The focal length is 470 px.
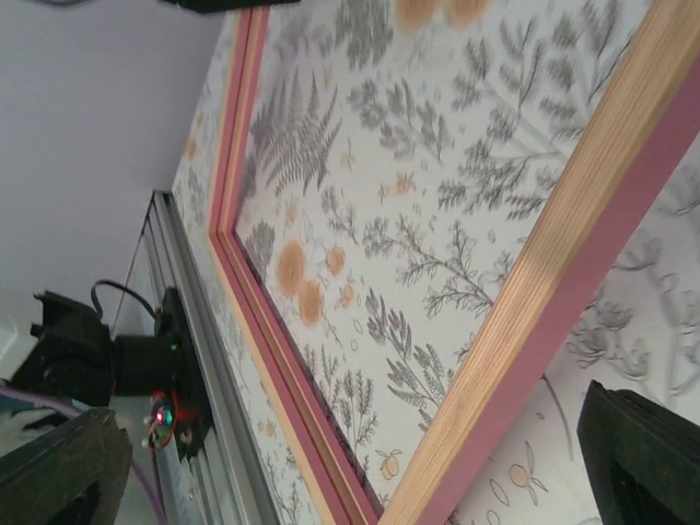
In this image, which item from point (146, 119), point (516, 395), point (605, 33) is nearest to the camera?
point (516, 395)

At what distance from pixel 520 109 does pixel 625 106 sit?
94 millimetres

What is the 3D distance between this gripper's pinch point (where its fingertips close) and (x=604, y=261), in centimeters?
8.6

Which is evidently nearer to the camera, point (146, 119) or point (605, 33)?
point (605, 33)

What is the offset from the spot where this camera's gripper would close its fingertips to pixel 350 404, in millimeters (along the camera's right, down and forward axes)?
(0, 47, 175)

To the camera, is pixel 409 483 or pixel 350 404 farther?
pixel 350 404

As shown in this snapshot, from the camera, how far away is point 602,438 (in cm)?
8.7

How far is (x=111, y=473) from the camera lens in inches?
3.51

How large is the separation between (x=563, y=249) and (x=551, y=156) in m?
0.078

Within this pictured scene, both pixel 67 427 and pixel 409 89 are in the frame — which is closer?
pixel 67 427

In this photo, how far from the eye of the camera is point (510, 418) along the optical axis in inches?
6.24

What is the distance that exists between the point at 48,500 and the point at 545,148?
0.193 meters

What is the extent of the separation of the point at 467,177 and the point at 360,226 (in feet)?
0.266

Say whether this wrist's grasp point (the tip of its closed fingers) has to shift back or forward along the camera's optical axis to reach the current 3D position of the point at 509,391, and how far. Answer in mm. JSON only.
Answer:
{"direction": "forward", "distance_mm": 55}

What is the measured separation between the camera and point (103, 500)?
0.086 m

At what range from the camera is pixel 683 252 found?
14.8 cm

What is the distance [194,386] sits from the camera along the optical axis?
43.9 cm

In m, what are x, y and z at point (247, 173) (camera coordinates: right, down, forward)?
(-0.095, -0.082, 0.432)

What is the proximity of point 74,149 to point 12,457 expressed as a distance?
655 mm

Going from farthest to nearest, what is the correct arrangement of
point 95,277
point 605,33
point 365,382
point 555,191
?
point 95,277 > point 365,382 > point 605,33 > point 555,191

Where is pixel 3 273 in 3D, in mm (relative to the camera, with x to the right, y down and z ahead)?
(-502, 17, 664)

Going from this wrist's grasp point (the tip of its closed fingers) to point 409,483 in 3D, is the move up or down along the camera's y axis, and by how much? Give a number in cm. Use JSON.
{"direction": "down", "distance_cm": 5.1}

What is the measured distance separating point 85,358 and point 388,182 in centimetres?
32.3

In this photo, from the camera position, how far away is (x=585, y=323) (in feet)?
0.555

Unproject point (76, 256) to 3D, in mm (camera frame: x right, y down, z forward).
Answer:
(-416, -9, 700)

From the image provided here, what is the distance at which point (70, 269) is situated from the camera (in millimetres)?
709

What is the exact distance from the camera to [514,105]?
206mm
